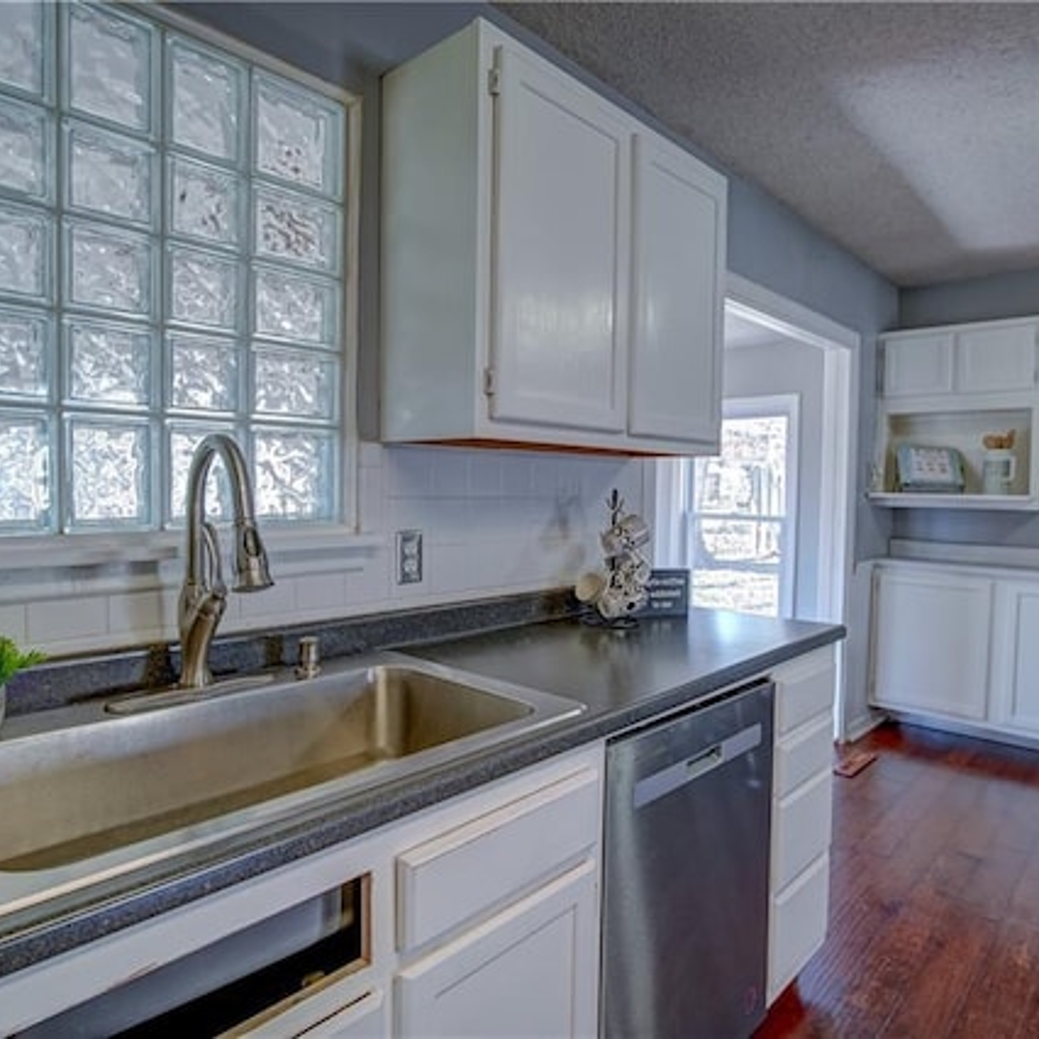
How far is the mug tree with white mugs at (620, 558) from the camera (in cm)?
204.1
